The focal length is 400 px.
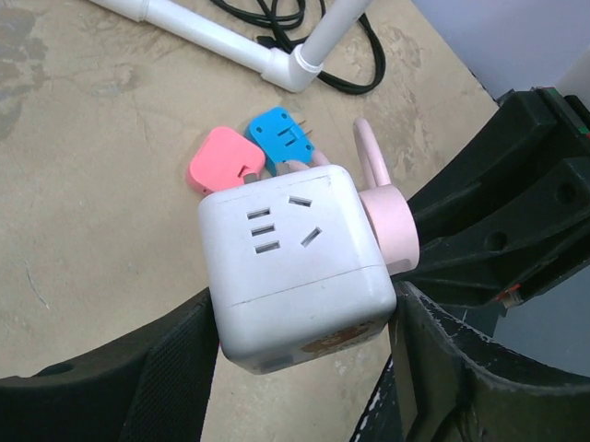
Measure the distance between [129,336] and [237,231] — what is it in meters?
0.045

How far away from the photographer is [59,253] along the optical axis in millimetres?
292

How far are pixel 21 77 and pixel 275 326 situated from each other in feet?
1.039

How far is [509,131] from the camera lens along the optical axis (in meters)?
0.158

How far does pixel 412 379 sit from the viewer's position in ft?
0.332

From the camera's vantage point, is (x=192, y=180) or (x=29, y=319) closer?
(x=29, y=319)

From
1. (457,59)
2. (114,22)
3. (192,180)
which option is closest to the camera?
(192,180)

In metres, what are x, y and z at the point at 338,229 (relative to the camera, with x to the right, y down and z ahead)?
(0.014, 0.003, 0.127)

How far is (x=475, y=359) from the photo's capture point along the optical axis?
0.242ft

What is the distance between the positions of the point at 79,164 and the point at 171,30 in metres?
0.155

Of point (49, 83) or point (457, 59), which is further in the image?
point (457, 59)

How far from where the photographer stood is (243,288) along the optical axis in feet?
0.397

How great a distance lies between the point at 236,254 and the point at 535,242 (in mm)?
118

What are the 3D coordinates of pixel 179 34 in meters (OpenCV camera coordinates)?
(-0.107, -0.175, 0.383)

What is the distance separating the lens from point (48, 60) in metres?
0.332

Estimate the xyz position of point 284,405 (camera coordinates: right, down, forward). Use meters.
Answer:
(-0.008, 0.153, 0.328)

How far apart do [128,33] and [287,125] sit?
16.2 centimetres

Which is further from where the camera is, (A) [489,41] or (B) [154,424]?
(A) [489,41]

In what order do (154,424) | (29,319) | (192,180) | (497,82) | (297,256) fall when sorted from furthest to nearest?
(497,82) > (192,180) > (29,319) > (297,256) > (154,424)

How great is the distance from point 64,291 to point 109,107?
0.153m

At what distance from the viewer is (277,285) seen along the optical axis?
0.120 meters

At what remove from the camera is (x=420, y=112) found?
0.540 metres

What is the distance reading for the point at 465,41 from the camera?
2.172 feet
